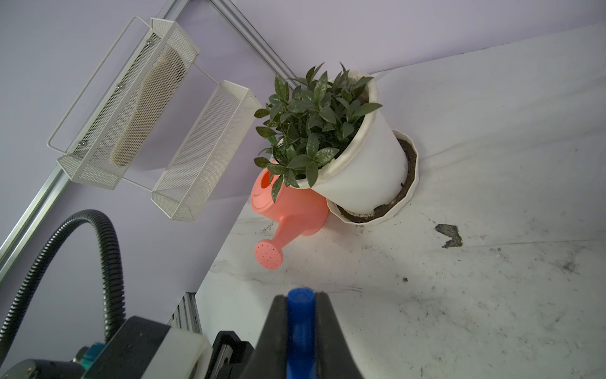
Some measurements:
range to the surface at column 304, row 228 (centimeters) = 37.4
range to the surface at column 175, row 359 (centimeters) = 10.5
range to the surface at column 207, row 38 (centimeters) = 55.4
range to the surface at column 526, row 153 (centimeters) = 23.3
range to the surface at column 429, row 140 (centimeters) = 31.9
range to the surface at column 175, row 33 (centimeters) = 39.5
